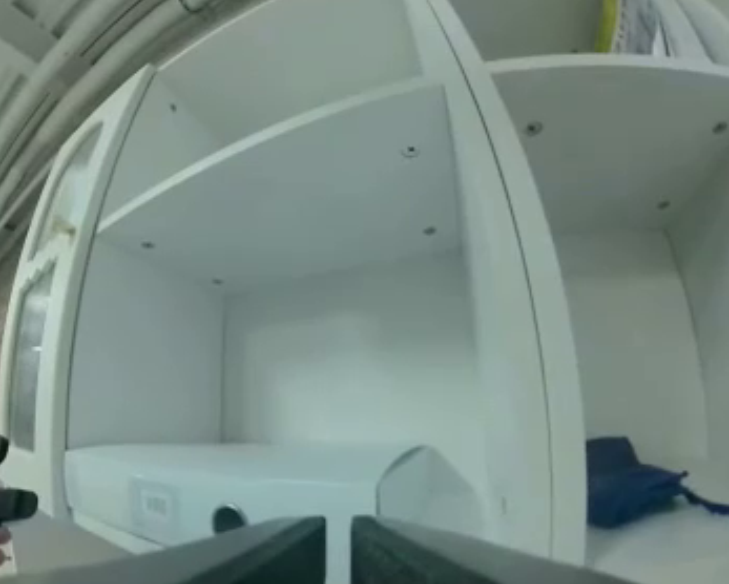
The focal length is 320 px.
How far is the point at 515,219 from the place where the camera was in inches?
6.13

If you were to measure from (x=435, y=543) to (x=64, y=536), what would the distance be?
26.29 inches

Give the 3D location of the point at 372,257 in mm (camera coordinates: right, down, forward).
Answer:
(11, -45, 421)

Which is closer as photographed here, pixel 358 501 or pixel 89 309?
pixel 358 501

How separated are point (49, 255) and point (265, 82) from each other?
0.412 m

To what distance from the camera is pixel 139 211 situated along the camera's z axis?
284mm

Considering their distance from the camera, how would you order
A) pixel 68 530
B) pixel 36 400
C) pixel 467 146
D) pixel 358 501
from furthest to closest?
pixel 68 530, pixel 36 400, pixel 467 146, pixel 358 501

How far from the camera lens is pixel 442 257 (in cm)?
41.1

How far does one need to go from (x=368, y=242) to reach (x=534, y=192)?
0.244 m

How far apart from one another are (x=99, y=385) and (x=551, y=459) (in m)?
0.397

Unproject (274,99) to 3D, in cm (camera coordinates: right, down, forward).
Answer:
(-14.5, -33.4, 51.1)

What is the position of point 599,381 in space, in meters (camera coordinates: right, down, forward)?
(0.266, 0.087, 0.307)

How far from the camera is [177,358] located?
38.0 cm

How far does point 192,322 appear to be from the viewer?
16.51 inches

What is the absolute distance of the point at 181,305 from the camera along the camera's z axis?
407 mm

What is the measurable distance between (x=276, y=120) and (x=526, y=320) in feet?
1.874

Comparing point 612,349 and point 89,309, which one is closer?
point 89,309

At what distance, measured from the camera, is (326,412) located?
38.5cm

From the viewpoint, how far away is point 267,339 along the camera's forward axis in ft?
1.478

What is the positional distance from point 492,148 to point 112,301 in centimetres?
39.2

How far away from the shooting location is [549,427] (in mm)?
117

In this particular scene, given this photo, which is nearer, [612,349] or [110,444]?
[110,444]

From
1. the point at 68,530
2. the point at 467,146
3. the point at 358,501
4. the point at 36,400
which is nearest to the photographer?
the point at 358,501
